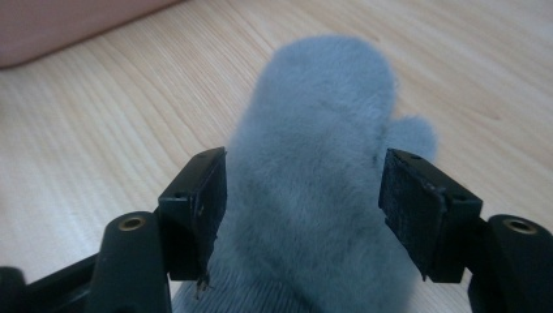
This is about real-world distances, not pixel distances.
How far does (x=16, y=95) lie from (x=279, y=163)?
0.590 ft

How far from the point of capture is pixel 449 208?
0.218 ft

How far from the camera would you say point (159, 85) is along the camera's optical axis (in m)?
0.19

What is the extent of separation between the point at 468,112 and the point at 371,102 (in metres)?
0.07

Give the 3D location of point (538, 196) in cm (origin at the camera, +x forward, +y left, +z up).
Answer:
(15.8, -14.7, -2.3)

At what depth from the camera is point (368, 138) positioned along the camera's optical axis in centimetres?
15.5

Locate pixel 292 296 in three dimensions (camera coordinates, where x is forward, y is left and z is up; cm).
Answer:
(9.9, -0.6, -4.9)

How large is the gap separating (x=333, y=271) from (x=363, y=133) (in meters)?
0.08

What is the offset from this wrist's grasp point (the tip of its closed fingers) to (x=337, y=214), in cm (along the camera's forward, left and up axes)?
(1.0, -1.8, -1.9)

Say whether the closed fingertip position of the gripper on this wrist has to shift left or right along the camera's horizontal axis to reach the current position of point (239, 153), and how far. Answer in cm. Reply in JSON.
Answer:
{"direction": "left", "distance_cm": 2.8}

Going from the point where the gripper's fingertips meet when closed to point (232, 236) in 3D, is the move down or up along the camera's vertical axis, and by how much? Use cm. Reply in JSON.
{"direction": "down", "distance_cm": 2.5}

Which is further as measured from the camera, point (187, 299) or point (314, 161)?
point (314, 161)

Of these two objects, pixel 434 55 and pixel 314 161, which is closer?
pixel 314 161

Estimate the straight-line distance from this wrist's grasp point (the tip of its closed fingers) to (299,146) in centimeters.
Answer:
3.6

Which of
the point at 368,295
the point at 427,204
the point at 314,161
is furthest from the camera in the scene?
the point at 314,161

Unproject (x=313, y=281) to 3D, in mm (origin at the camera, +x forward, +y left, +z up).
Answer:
(105, -14, -46)

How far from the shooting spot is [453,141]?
0.17m

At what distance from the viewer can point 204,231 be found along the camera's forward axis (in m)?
0.08

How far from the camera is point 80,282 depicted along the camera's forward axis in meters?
0.06

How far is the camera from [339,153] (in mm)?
144

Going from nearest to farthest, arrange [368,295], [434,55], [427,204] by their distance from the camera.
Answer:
[427,204] → [368,295] → [434,55]

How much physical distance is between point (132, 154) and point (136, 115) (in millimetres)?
29

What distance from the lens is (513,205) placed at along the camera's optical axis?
15.5 cm

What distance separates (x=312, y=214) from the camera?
4.78 inches

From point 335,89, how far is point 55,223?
169 millimetres

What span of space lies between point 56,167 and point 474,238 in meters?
0.19

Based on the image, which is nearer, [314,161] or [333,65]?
[314,161]
